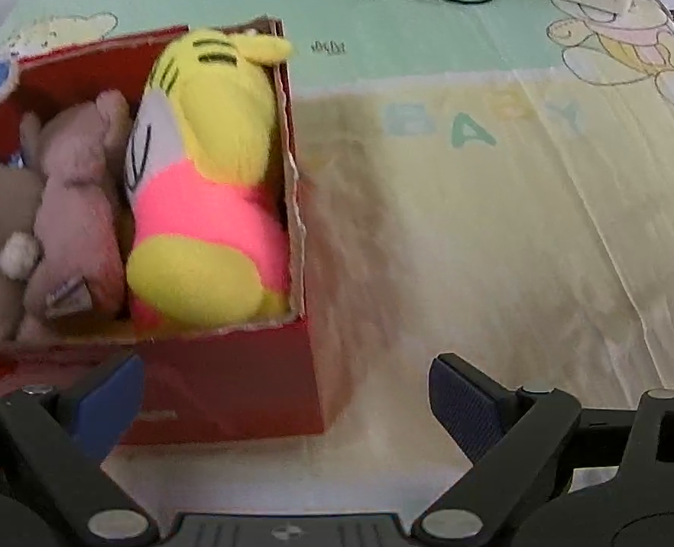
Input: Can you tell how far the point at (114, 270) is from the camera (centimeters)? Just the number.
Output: 22.7
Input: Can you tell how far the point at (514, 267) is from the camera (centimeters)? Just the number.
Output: 35.2
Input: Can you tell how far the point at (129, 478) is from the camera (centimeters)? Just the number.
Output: 28.7
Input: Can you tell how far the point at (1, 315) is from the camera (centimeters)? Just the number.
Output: 24.2
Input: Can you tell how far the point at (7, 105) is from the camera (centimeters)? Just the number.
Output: 30.3
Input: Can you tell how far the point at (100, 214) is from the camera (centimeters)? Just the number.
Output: 24.1
